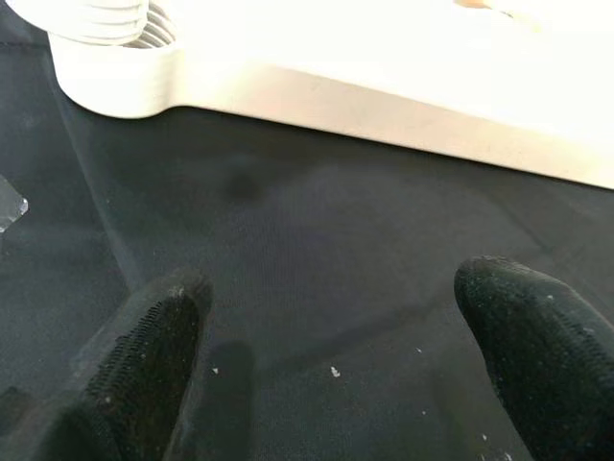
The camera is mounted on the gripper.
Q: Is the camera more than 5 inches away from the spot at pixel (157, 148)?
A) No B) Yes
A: B)
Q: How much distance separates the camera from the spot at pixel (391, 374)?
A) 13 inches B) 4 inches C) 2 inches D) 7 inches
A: D)
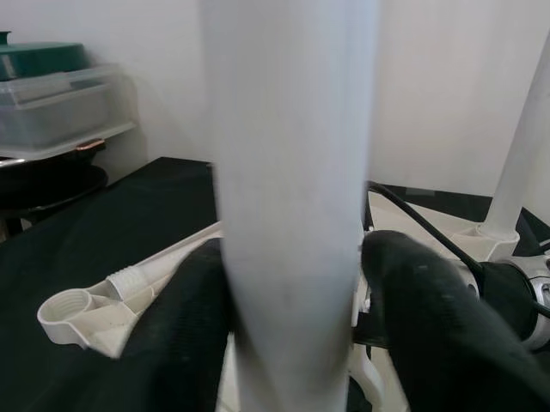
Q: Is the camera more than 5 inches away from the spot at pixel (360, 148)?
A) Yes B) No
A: B)
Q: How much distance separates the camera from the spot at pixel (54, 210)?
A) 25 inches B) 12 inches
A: A)
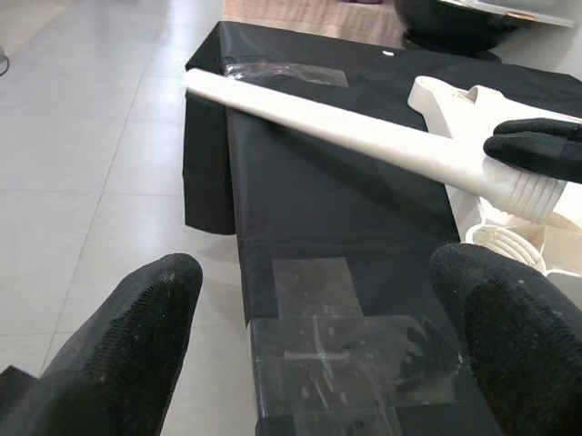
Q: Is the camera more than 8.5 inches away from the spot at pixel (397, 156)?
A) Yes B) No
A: A)
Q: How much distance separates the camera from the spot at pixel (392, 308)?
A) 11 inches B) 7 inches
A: A)
